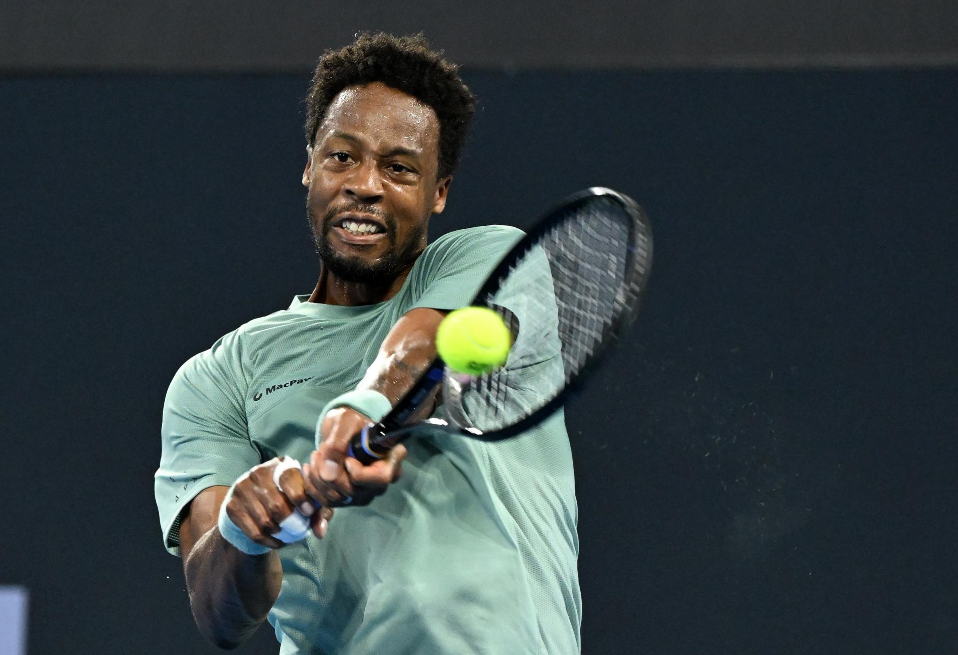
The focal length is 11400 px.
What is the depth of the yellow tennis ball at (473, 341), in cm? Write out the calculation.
Endpoints: (435, 341), (512, 341)
Real size: about 7.3 cm
Apparent size = 512 - 435 = 77 px
Distance from the camera = focal length * real size / apparent size = 11400 * 7.3 / 77 = 1080.8 cm
